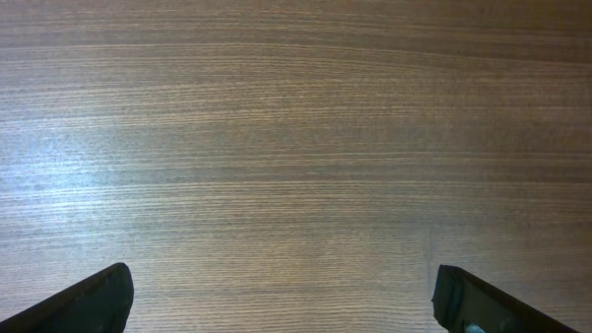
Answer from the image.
Query: Next, the distance between pixel (23, 320) and pixel (491, 164). (in centimetres) Format: JSON
Result: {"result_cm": 34.0}
Query: How far away does pixel (191, 159) sit from the point where this was shot (centimetres)? Format: JSON
Result: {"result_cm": 29.0}
Query: Checking: how far is pixel (451, 138) from my camera right now (centimetres)? Format: JSON
Result: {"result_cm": 30.3}
Query: Range to pixel (385, 205) (centimetres)? Format: JSON
Result: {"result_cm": 29.5}
Query: Depth to pixel (23, 320), please. (in centimetres) Format: JSON
Result: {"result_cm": 5.9}
Query: How far back from the lens is pixel (229, 215) (centimetres)? Format: JSON
Result: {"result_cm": 28.7}
Query: How far from pixel (451, 138) is pixel (385, 205) (centimetres)? Format: JSON
Result: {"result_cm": 9.0}
Query: how far pixel (191, 159) from pixel (416, 308)
(in centimetres) Format: JSON
Result: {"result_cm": 24.3}
